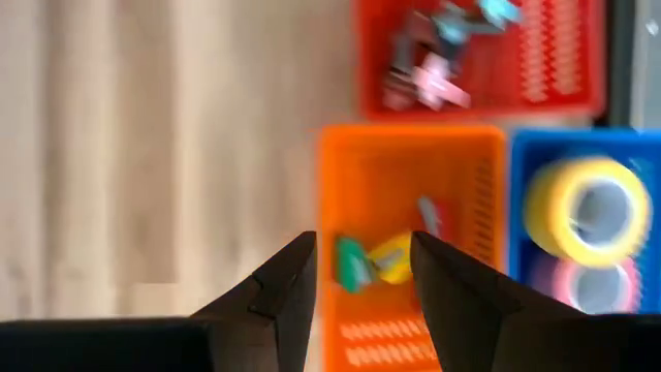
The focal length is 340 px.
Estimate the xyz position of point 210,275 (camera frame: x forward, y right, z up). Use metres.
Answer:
(0.237, -0.091, -0.064)

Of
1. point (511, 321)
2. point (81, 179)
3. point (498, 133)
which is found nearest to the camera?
point (511, 321)

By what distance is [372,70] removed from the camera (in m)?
0.245

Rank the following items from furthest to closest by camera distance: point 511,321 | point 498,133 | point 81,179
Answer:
point 81,179 > point 498,133 > point 511,321

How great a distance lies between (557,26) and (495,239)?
151 millimetres

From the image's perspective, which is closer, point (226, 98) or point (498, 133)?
point (498, 133)

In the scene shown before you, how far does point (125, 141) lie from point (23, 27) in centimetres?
9.4

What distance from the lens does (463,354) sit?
0.236 ft

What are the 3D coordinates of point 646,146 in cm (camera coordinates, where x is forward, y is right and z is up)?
(21.7, 20.2, 2.6)

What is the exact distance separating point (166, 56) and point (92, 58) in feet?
0.156

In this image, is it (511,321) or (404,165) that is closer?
(511,321)

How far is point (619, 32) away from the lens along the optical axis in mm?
251

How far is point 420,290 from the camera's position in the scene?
0.311 feet

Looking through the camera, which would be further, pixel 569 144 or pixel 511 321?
pixel 569 144

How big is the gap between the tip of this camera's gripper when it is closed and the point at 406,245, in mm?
134

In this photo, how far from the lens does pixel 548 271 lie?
0.219 m

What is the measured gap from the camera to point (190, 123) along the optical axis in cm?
23.2

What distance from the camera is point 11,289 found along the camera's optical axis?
0.221 m

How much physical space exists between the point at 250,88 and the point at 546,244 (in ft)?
0.714

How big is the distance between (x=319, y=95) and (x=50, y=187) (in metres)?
0.193

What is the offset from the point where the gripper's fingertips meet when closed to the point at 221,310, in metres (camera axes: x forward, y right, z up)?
(-0.050, -0.031, -0.004)

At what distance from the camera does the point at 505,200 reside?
20.1 cm

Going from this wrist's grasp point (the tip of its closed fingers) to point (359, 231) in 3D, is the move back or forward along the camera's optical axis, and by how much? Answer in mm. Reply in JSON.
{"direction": "forward", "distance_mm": 137}

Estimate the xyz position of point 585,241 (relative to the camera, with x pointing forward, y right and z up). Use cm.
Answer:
(19.0, 14.2, -3.2)

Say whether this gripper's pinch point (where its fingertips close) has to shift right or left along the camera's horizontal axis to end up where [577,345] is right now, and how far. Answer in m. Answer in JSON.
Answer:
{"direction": "right", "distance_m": 0.020}

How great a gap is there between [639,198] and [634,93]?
12.1 centimetres

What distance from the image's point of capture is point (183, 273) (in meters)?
0.235
